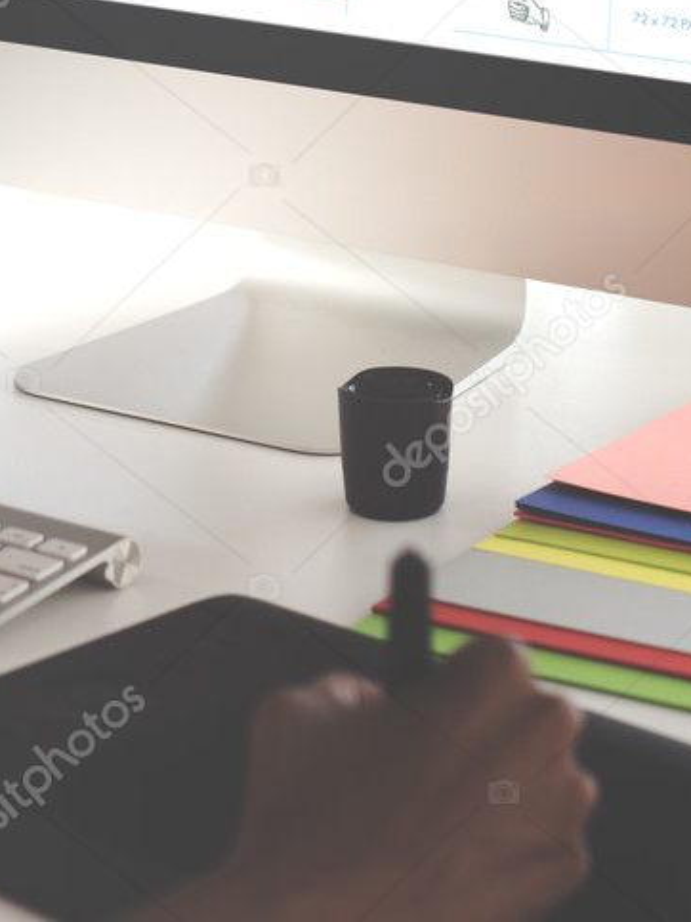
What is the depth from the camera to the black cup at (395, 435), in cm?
201.6
